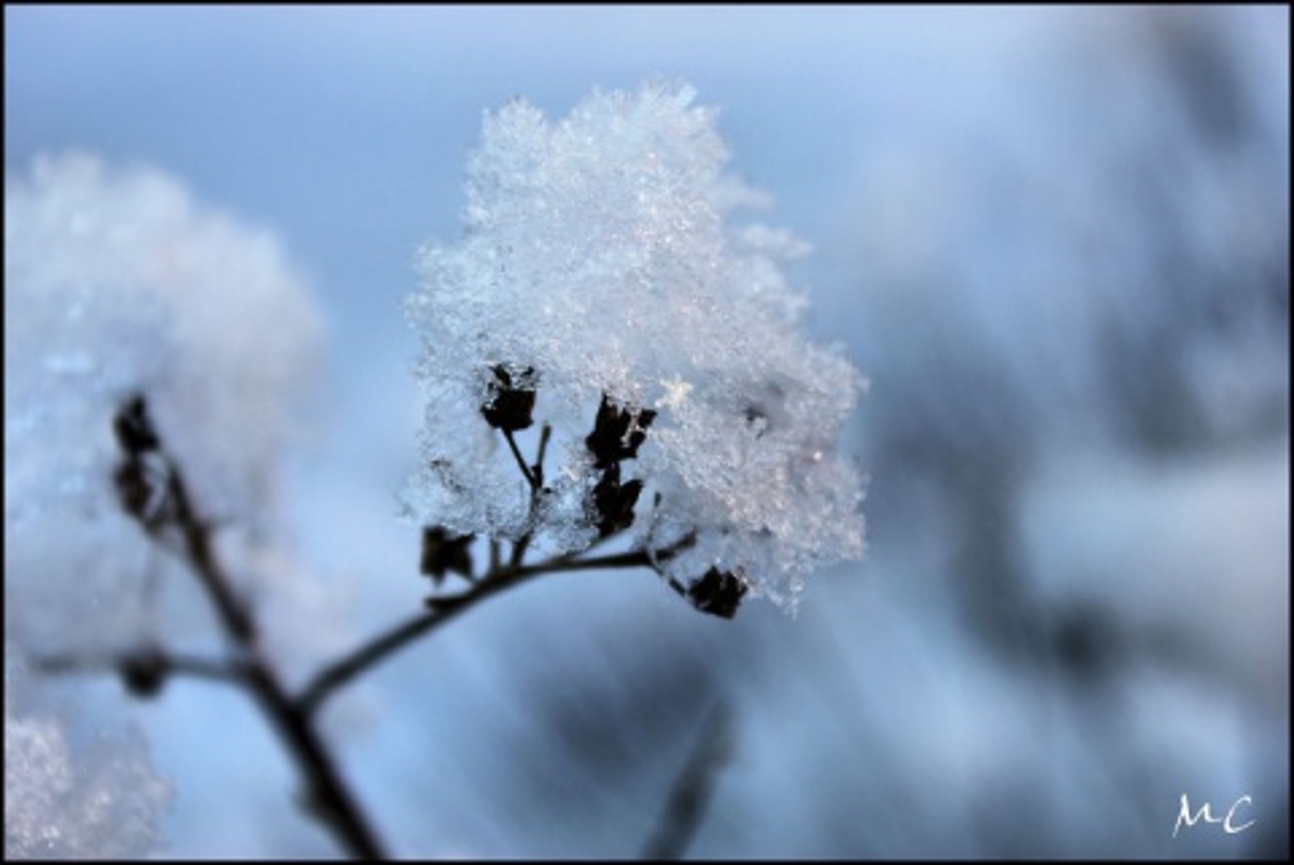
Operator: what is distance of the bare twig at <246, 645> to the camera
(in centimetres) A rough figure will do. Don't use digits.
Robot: Thirteen centimetres
